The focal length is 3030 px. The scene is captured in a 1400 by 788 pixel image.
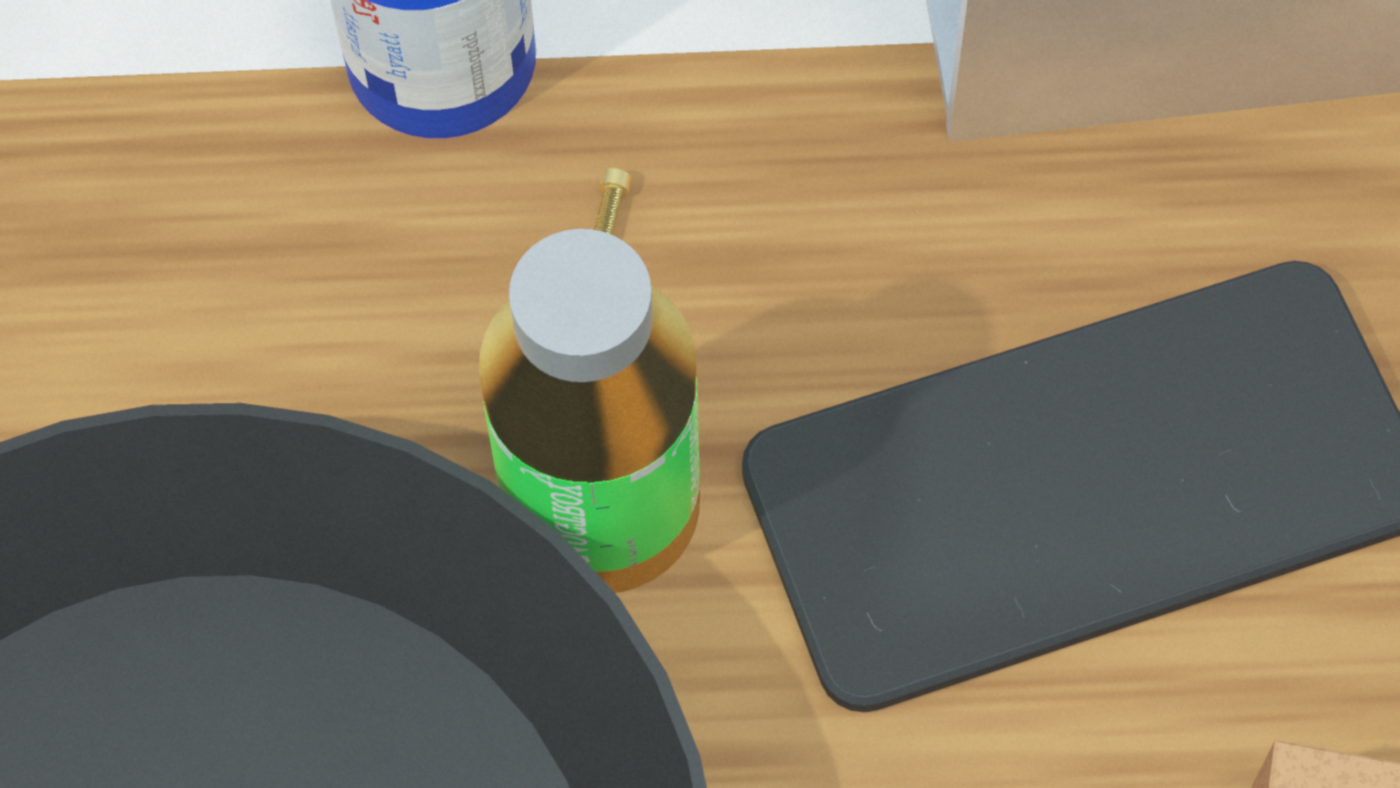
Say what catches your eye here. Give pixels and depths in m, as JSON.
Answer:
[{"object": "phone", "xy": [1078, 484], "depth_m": 0.735}]

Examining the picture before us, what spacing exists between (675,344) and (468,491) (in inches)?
2.67

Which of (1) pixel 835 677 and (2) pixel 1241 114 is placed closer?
(1) pixel 835 677

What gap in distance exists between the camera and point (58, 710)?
2.354 feet

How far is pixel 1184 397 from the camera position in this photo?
74.4 cm

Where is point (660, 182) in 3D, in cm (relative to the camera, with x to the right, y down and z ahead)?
(-1.0, -5.5, 78.1)

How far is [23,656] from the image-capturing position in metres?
0.72

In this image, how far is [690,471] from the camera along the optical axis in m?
0.70

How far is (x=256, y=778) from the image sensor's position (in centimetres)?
71.0

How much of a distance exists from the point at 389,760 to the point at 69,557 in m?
0.09

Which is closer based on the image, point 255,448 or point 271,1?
point 255,448

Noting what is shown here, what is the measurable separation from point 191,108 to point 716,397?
0.528ft

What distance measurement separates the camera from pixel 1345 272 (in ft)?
2.52

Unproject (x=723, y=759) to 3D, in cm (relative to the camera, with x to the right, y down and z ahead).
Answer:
(0.6, 8.6, 71.5)

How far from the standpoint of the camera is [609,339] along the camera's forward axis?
63.5 centimetres

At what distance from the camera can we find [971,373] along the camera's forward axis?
74.8 centimetres

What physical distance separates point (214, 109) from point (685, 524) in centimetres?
17.6
